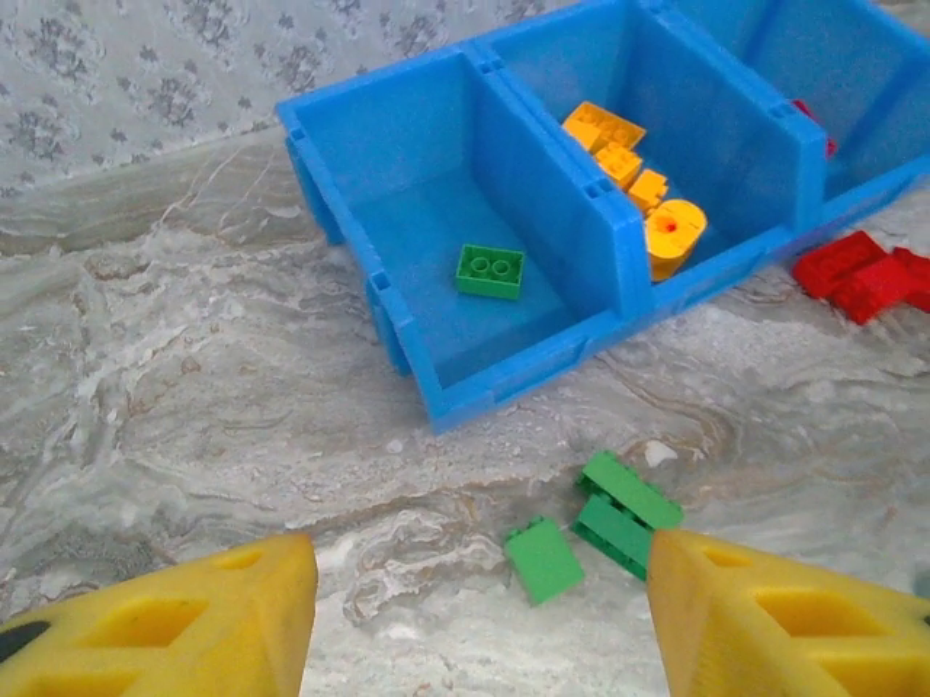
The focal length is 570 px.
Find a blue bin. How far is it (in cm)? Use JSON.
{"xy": [433, 153], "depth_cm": 48.2}
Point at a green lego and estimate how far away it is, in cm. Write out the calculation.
Pixel: (538, 551)
Endpoints: (525, 528), (560, 592)
Span in pixels = √((560 − 525)² + (592 − 528)²) = 73 px
Physical span ≈ 3.9 cm
Distance = focal length × physical span ÷ span in pixels = 570 × 3.9 ÷ 73 = 30.5 cm
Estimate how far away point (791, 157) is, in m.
0.38
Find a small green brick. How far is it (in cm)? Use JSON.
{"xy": [608, 529], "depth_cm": 33.5}
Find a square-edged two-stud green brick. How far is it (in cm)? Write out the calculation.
Pixel: (488, 272)
Endpoints: (458, 267), (522, 276)
Span in pixels = √((522 − 458)² + (276 − 267)²) = 65 px
Physical span ≈ 5.0 cm
Distance = focal length × physical span ÷ span in pixels = 570 × 5.0 ÷ 65 = 43.8 cm
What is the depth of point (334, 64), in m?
0.54
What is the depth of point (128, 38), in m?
0.46
